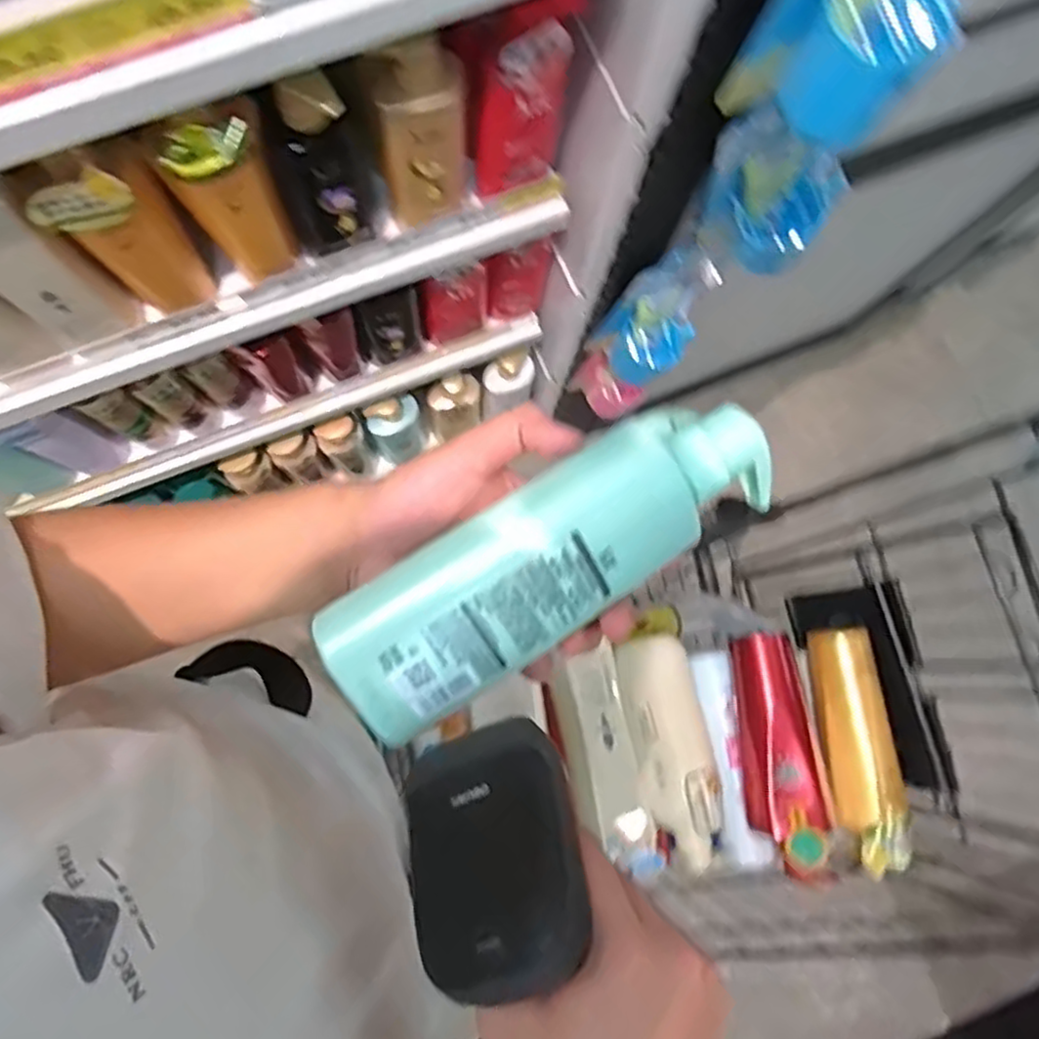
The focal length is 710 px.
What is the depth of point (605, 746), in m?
0.74
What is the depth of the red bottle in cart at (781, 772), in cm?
74.4
